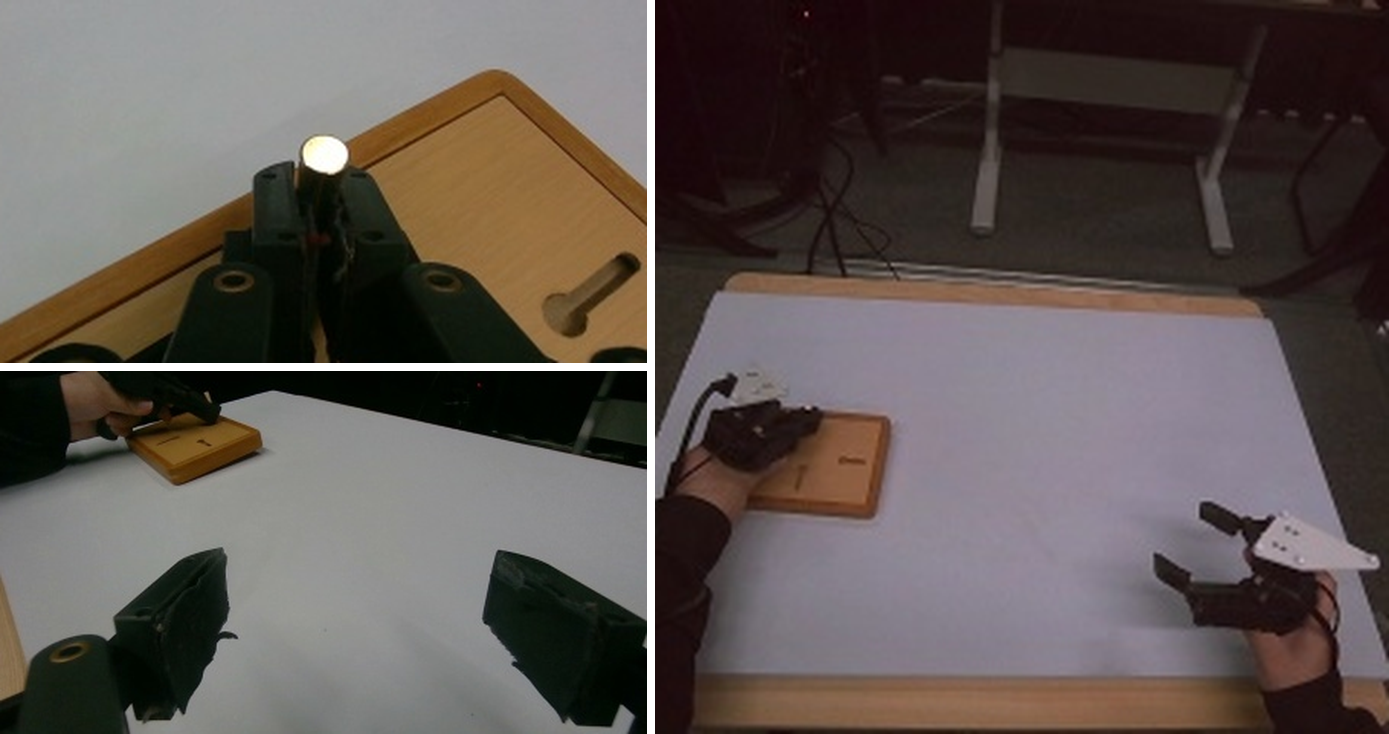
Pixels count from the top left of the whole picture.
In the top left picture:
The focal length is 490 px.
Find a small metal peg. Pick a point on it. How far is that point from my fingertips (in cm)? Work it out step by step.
Where the fingertips would meet: pixel (304, 220), depth ≈ 11.4 cm
Small metal peg: pixel (322, 166), depth ≈ 8.5 cm
Forward = object depth − fingertip depth = 8.5 − 11.4 = -2.9 cm
Right of the fingertips ≈ 0.1 cm
Down from the fingertips ≈ -1.1 cm
Straight-line distance = √(forward² + right² + down²) = √((-2.9)² + 0.1² + (-1.1)²) = 3.1 cm
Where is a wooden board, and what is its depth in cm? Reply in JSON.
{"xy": [507, 197], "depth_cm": 15.1}
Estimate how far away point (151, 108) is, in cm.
17.7
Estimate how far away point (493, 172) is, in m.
0.157
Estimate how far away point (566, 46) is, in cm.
19.1
